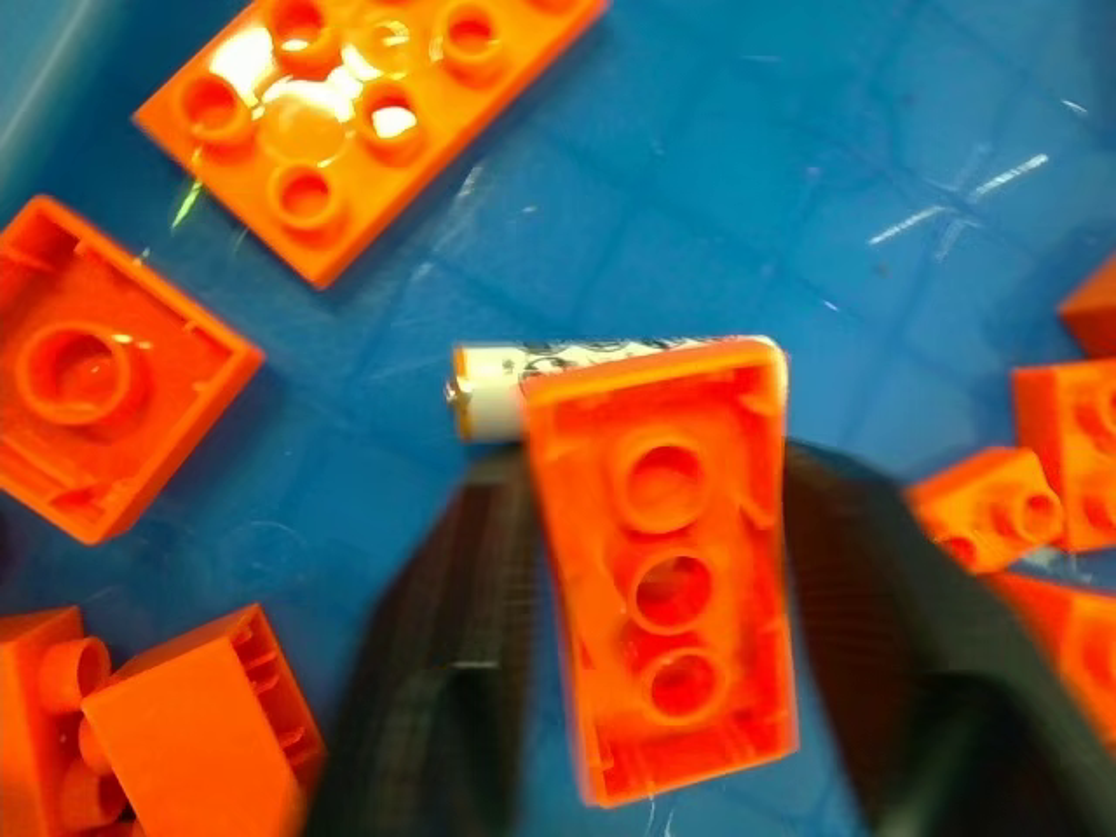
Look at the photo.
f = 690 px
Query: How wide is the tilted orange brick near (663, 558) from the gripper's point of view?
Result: About 30 mm across.
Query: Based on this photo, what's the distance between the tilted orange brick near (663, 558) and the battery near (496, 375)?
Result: Looks like 34 mm.
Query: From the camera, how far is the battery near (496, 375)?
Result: Around 96 mm.
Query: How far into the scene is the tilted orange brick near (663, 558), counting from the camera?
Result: Roughly 90 mm from the viewpoint.
